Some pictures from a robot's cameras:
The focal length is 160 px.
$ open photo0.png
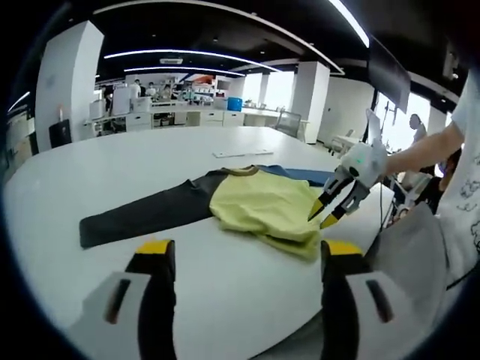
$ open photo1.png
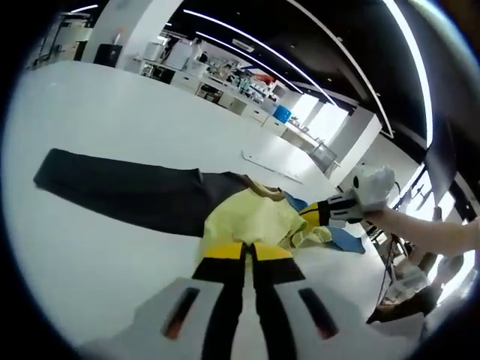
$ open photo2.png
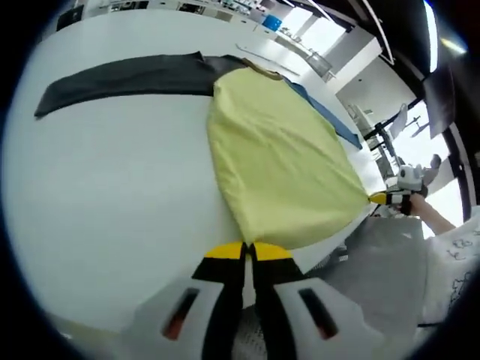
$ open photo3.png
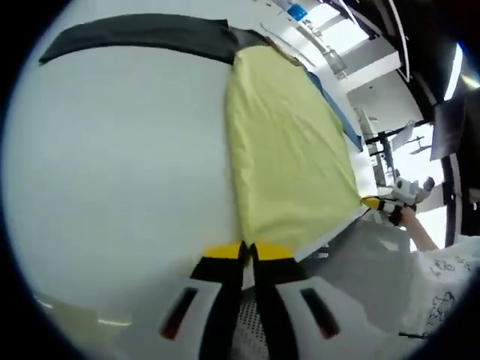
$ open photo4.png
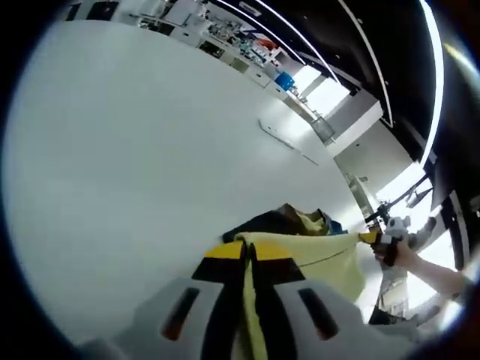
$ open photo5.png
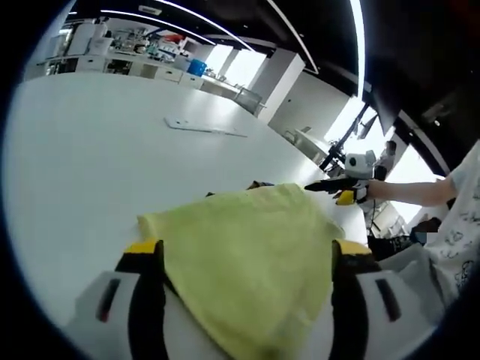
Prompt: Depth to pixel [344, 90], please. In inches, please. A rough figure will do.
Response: approximately 146in

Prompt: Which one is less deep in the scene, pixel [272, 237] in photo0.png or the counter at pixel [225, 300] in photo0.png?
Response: the counter at pixel [225, 300] in photo0.png

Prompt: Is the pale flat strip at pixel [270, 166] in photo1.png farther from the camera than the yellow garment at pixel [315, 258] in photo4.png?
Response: yes

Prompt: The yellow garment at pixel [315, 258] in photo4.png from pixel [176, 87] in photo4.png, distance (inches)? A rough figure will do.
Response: approximately 15in

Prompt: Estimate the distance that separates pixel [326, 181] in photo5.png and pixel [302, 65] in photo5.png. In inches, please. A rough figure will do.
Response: approximately 193in

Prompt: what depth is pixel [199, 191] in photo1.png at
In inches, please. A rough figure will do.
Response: approximately 11in

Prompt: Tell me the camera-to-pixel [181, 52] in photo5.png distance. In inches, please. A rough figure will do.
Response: approximately 140in

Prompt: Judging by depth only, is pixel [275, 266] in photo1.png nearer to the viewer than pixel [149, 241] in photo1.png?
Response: yes

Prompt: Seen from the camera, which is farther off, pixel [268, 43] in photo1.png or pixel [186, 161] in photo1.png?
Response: pixel [268, 43] in photo1.png

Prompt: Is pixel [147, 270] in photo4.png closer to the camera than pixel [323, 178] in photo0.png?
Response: yes

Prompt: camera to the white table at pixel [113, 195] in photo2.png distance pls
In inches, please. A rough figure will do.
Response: approximately 4in

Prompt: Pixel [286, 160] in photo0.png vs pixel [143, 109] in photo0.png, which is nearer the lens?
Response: pixel [286, 160] in photo0.png

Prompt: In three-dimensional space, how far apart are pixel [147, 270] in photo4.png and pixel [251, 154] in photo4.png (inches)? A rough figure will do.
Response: approximately 9in

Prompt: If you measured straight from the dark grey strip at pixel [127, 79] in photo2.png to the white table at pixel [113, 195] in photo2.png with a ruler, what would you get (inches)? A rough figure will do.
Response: approximately 7in

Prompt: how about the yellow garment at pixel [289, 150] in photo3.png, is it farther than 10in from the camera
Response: no

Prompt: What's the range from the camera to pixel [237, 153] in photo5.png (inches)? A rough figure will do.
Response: approximately 16in

